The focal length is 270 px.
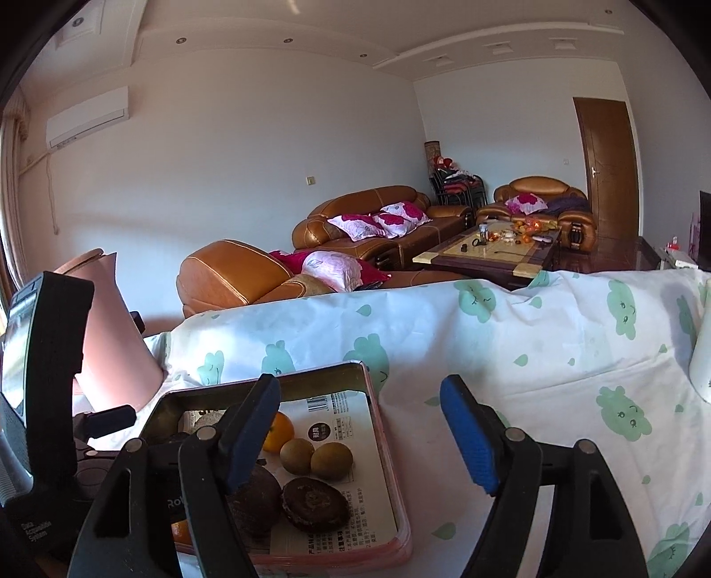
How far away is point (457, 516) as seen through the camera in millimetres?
120

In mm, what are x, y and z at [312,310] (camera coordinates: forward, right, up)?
(288, -49, -4)

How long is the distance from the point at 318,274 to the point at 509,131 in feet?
12.574

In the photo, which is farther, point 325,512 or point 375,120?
point 375,120

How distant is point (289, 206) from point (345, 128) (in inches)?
51.67

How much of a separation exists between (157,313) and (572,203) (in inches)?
176.69

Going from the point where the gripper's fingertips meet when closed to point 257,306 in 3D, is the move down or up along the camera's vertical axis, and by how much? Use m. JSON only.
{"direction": "up", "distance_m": 0.036}

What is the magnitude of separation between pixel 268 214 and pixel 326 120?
1380mm

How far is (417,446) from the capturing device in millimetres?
176

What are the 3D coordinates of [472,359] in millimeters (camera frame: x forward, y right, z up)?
(223, 100, -47)

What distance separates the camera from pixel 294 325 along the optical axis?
0.282 metres

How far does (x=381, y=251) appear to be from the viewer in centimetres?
213.5

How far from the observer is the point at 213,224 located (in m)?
2.055

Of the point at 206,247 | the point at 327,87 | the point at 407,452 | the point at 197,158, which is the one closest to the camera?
the point at 407,452

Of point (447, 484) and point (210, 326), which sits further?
point (210, 326)

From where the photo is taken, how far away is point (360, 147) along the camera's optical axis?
9.897 feet

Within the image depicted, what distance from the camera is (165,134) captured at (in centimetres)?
152.9

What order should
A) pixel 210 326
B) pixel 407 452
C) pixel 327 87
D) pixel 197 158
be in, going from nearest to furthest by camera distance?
1. pixel 407 452
2. pixel 210 326
3. pixel 197 158
4. pixel 327 87

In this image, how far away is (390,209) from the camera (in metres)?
2.855

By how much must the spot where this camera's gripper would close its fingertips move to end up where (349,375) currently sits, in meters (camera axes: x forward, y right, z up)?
(0.094, -0.008, -0.021)

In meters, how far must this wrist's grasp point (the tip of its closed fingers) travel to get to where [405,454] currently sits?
0.087

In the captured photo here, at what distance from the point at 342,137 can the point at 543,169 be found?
9.408ft

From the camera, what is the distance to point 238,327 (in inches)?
11.76

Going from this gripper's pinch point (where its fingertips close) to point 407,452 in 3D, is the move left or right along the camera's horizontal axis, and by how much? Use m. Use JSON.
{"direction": "right", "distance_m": 0.034}

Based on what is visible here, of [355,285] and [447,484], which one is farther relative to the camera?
[355,285]

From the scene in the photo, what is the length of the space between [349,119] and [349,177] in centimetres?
81.5

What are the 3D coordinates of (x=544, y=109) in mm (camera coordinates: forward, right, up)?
(2433, 2665, 2825)
